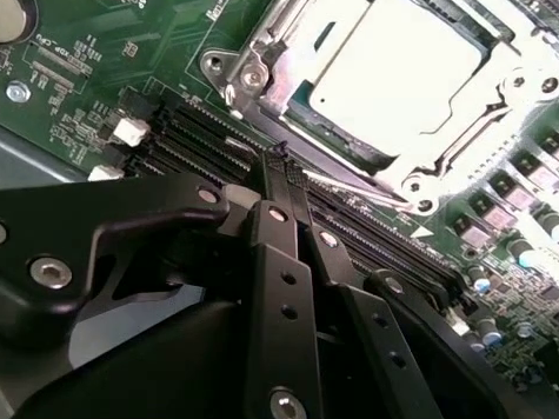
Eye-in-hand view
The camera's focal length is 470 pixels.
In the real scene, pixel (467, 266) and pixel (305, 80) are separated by 10.6 centimeters, point to point.
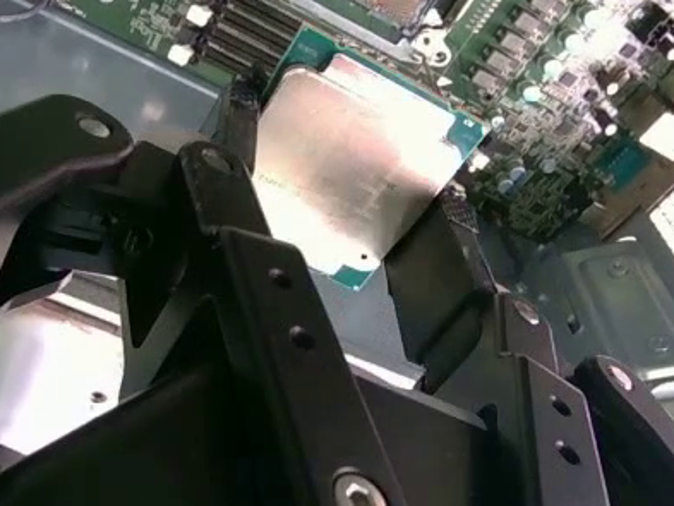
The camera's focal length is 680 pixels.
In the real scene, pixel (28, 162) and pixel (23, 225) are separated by 1.5 centimeters, point to point.
